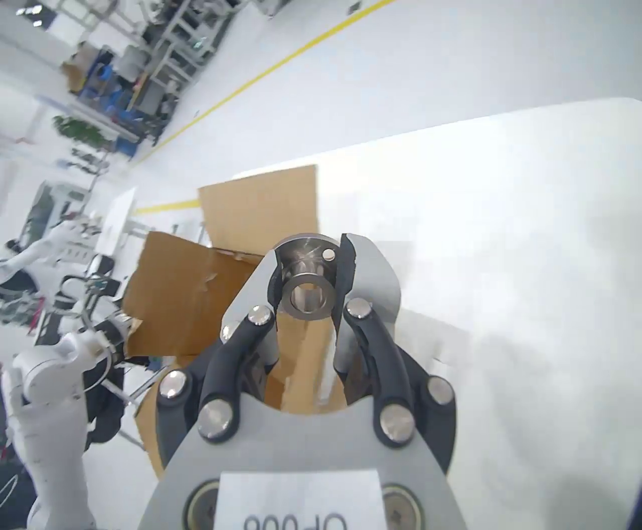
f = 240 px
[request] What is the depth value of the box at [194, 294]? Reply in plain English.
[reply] From where the picture was taken, the box at [194, 294] is about 0.49 metres away.
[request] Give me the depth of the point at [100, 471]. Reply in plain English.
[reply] Relative to the camera, the point at [100, 471] sits at a depth of 2.25 metres.
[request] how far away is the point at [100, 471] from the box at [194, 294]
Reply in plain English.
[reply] The point at [100, 471] lies at a distance from the box at [194, 294] of about 3.38 metres.
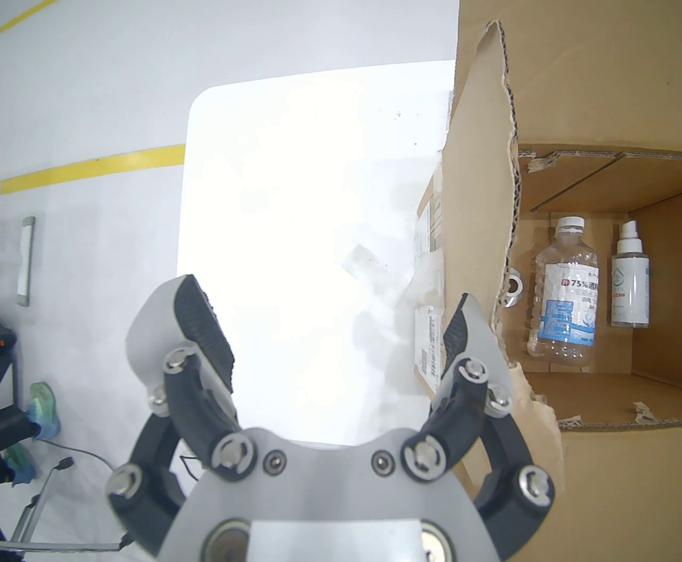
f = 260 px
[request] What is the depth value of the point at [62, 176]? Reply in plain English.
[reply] From where the picture was taken, the point at [62, 176] is about 1.23 metres away.
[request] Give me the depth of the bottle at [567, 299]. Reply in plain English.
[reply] Relative to the camera, the bottle at [567, 299] sits at a depth of 0.28 metres.
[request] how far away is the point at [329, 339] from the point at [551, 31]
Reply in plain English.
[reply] The point at [329, 339] lies at a distance from the point at [551, 31] of about 0.39 metres.
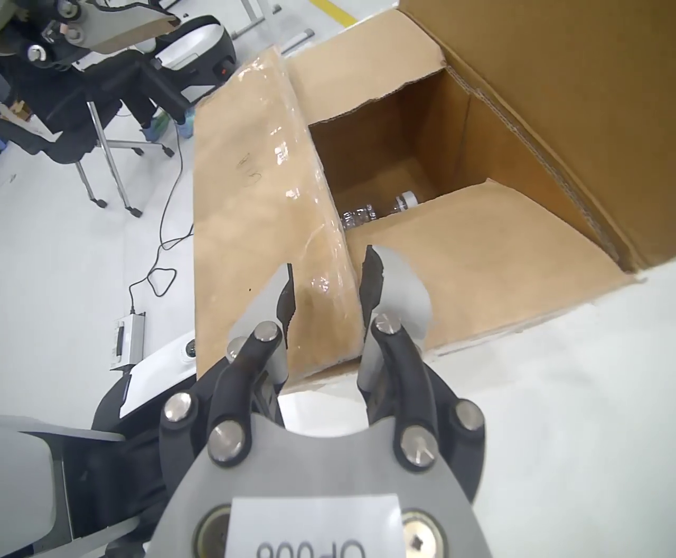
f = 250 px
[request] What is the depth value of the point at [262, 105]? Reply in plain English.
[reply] From where the picture was taken, the point at [262, 105] is about 0.22 metres away.
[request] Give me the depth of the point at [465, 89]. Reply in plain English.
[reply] Relative to the camera, the point at [465, 89] sits at a depth of 0.19 metres.
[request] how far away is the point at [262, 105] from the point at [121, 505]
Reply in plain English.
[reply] The point at [262, 105] lies at a distance from the point at [121, 505] of about 0.85 metres.
